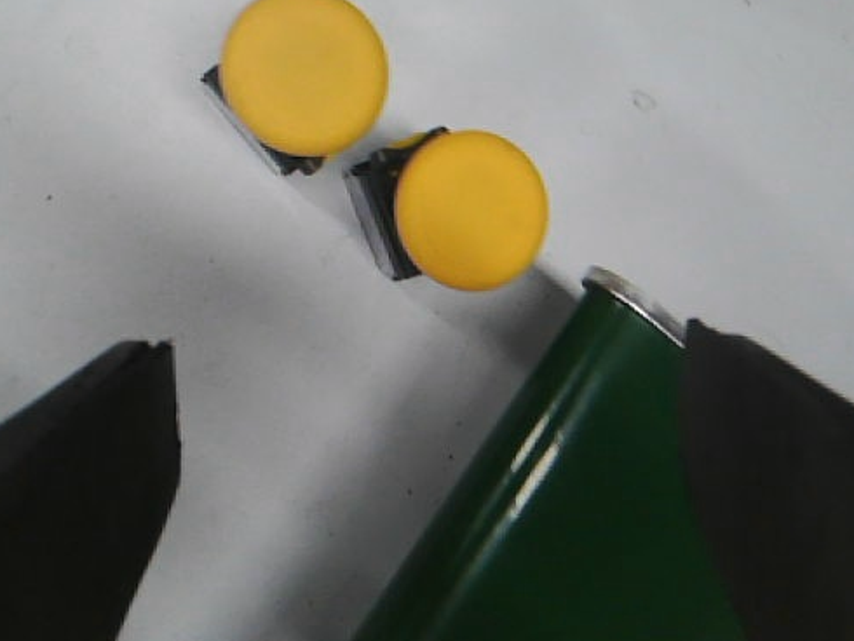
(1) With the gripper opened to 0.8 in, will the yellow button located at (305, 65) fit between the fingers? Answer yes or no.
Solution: No.
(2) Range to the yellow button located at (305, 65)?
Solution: Around 7.6 in.
